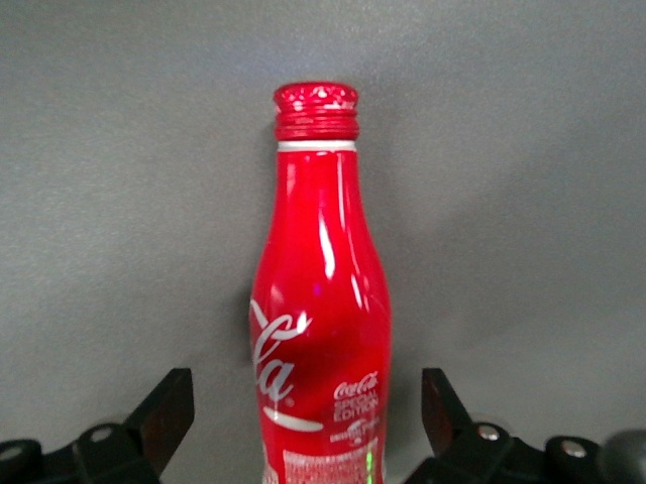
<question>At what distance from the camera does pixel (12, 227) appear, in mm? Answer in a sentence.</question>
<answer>Pixel (12, 227) has a depth from the camera of 150 millimetres.</answer>
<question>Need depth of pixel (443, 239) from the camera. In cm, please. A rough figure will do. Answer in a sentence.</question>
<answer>From the viewpoint of this photo, pixel (443, 239) is 16 centimetres away.</answer>
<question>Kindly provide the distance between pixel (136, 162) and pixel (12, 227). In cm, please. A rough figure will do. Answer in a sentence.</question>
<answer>Going straight from pixel (136, 162) to pixel (12, 227) covers 6 centimetres.</answer>
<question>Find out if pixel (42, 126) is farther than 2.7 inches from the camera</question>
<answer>yes</answer>
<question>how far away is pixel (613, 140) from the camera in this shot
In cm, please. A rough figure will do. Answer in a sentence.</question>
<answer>The distance from the camera to pixel (613, 140) is 16 centimetres.</answer>
